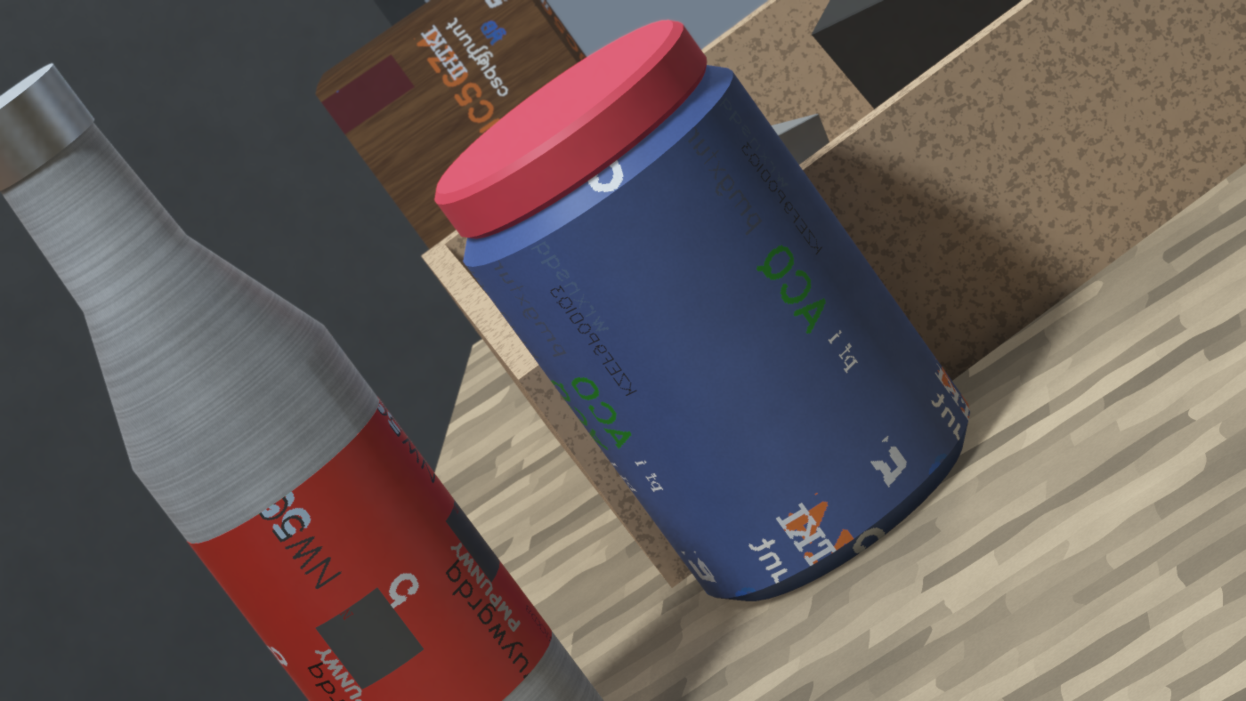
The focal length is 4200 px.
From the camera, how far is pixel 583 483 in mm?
1352

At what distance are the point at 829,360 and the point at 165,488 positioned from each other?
18.0cm

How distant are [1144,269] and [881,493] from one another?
4.68 inches

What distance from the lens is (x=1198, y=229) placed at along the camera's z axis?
3.841 feet

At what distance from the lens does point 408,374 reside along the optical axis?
343.9 centimetres

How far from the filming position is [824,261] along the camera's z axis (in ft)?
3.62

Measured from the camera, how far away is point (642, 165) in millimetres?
1080

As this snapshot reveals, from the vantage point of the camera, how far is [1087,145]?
46.79 inches

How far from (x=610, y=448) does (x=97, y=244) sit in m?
0.16

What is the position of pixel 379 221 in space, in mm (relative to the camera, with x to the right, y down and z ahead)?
(-197, -105, 3401)

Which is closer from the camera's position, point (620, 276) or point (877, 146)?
point (620, 276)

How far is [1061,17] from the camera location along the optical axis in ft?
3.88

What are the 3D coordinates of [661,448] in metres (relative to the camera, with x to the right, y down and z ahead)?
(0.010, 0.026, 1.105)

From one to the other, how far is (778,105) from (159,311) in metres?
0.44

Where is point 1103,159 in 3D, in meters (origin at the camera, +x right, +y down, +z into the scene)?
(0.136, -0.054, 1.190)

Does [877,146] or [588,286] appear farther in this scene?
[877,146]

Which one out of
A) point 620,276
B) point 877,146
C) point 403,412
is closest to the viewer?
point 620,276

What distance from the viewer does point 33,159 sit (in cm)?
102.3

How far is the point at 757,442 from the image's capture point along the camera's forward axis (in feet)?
3.60

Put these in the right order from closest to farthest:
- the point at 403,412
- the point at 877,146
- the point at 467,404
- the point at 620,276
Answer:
the point at 620,276, the point at 877,146, the point at 467,404, the point at 403,412

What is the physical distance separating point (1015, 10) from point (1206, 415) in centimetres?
19.0

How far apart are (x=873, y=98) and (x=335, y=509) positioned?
1.077 ft

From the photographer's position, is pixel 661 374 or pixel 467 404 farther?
pixel 467 404
